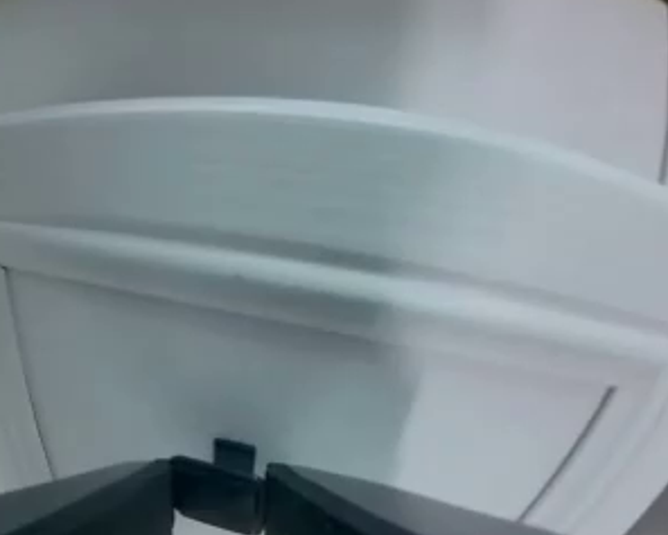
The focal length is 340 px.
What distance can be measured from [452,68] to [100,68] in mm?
143

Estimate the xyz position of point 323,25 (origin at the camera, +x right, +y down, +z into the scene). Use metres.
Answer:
(0.001, -0.089, 0.116)

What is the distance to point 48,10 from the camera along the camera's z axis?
0.105m

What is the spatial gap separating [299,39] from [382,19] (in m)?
0.031

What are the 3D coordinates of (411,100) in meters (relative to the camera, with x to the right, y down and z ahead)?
(0.030, -0.060, 0.124)

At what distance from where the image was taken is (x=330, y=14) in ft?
0.377

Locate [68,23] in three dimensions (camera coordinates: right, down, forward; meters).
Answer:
(-0.111, -0.119, 0.108)

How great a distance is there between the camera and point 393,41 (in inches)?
4.65

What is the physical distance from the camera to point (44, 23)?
0.350ft

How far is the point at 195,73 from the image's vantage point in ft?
0.391

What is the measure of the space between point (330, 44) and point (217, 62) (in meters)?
0.043

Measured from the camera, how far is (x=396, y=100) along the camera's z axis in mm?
124

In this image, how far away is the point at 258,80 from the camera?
12.1 centimetres

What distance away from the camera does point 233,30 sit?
4.54 inches

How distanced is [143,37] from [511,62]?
0.143m

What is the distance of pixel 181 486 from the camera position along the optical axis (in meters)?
0.089
